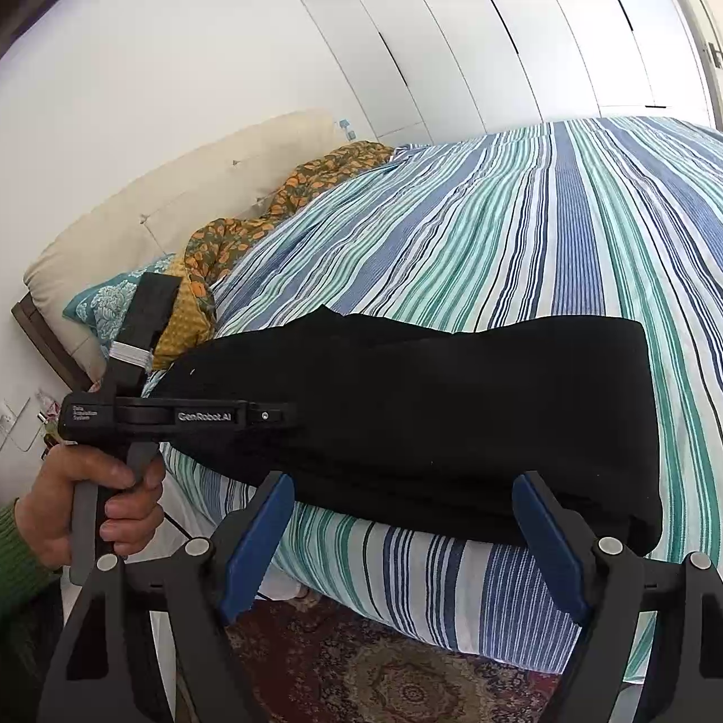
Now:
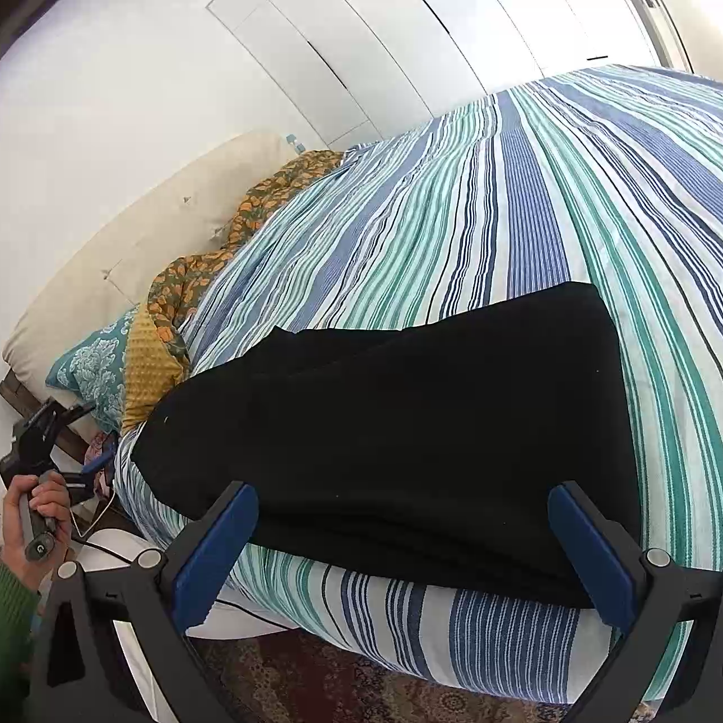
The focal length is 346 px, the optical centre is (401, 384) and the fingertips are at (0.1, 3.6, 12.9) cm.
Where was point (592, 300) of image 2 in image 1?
[634, 334]
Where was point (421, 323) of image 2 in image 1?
[470, 330]
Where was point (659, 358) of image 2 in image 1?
[669, 397]
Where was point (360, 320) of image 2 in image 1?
[410, 315]
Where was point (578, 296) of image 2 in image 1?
[621, 328]
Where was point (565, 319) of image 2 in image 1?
[604, 346]
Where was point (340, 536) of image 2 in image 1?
[391, 499]
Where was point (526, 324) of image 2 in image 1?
[570, 344]
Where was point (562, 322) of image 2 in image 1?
[601, 348]
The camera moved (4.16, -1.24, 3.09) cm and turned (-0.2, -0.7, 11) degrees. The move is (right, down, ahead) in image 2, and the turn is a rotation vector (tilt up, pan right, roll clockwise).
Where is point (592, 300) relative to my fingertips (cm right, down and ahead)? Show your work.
In image 1: (634, 334)
Lens distortion: too large to triangulate
Depth by eye ≈ 17.3 cm
Right of the camera ≈ 11.0 cm
Down from the camera ≈ -4.8 cm
Offset = (right, down, depth) − fingertips = (11.0, -4.8, 17.3) − (0.1, 3.6, 12.9) = (10.9, -8.4, 4.4) cm
Would closing now pinch that exact spot? no
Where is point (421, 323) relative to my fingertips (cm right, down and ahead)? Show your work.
In image 1: (470, 330)
Lens distortion: small
With the camera's turn undone = (470, 330) rotated by (0.2, 0.7, -11) degrees = (463, 316)
Disparity in x = 463 − 421 = 42 px
Pixels from centre = 463 − 401 = 62 px
Depth = (focal length × move right − pixels from centre × move ahead) / disparity = (346 × 4.16 − 62 × 3.09) / 42 = (1439.36 − 191.58) / 42 = 1247.78 / 42 = 29.7 cm
Right of the camera = (x − centre x) × depth / focal length = (421 − 401) × 29.7 / 346 = 1.7 cm
Down from the camera = (y − centre y) × depth / focal length = (323 − 384) × 29.7 / 346 = -5.2 cm
Offset = (right, down, depth) − fingertips = (1.7, -5.2, 29.7) − (0.1, 3.6, 12.9) = (1.6, -8.8, 16.8) cm
Would closing now pinch that exact spot? no
